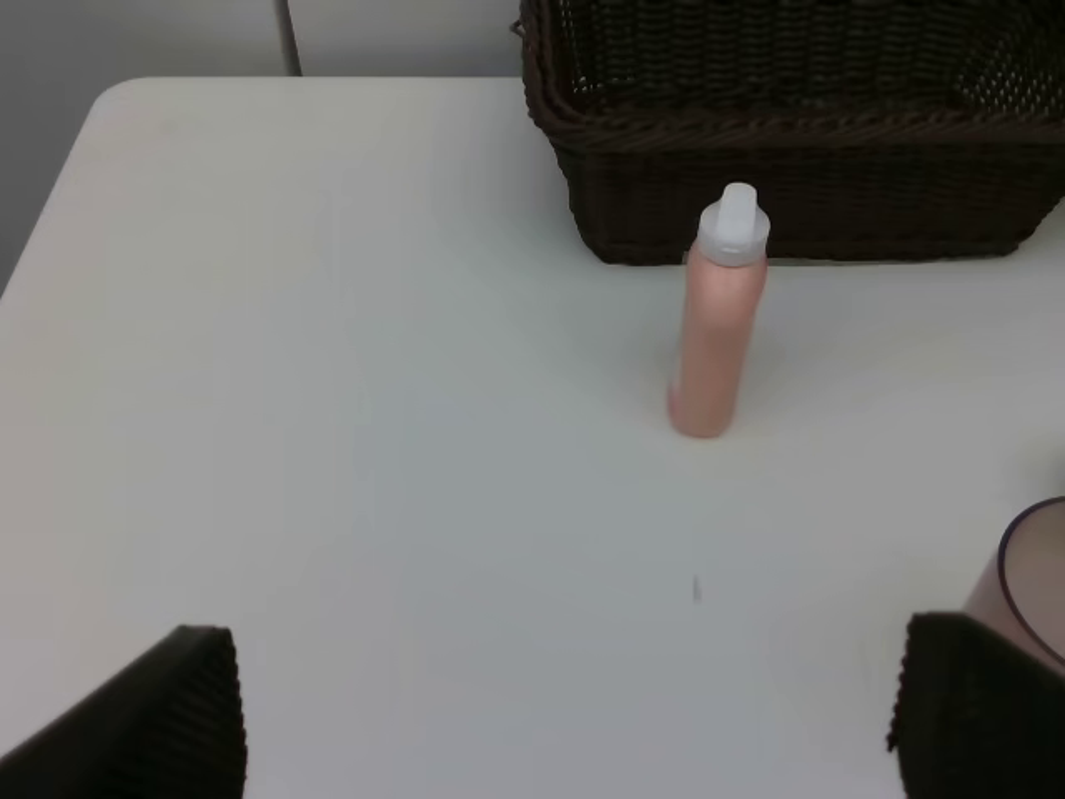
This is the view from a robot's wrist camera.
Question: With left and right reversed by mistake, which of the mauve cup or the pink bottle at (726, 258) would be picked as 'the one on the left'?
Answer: The mauve cup.

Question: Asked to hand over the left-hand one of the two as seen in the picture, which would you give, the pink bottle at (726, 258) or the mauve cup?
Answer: The pink bottle.

